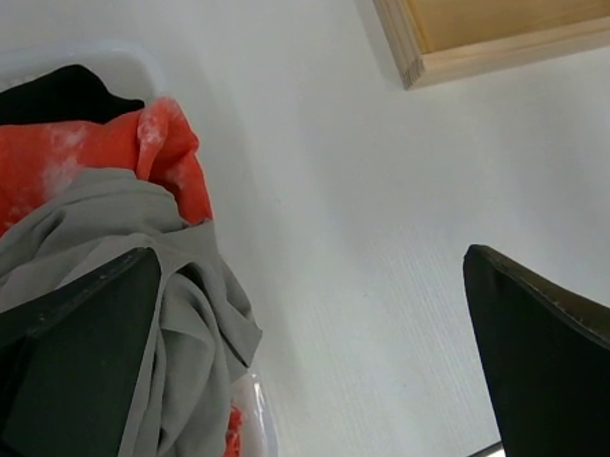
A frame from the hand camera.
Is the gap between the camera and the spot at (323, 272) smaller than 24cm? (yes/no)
no
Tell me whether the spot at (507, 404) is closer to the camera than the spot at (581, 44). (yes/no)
yes
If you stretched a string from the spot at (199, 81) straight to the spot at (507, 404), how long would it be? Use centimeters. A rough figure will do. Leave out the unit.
45
